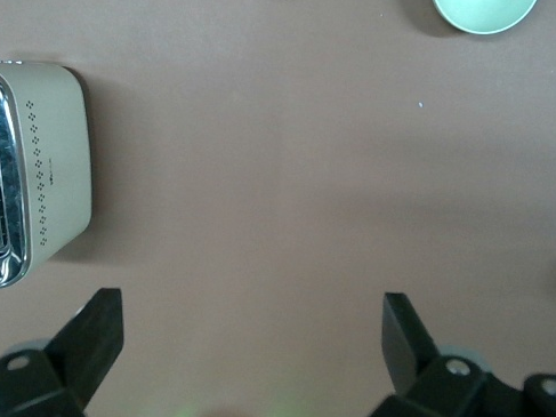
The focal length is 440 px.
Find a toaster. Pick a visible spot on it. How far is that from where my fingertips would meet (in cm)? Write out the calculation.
Where the fingertips would meet: pixel (253, 316), depth ≈ 16.4 cm
Toaster: pixel (5, 121), depth ≈ 45.2 cm
Forward = object depth - fingertip depth = 45.2 - 16.4 = 28.8 cm
Right of the fingertips ≈ -27.4 cm
Down from the fingertips ≈ -9.0 cm
Distance = √(forward² + right² + down²) = √(28.8² + (-27.4)² + (-9.0)²) = 40.8 cm
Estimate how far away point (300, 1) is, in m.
0.595
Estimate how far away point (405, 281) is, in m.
0.660
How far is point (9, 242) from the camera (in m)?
0.481
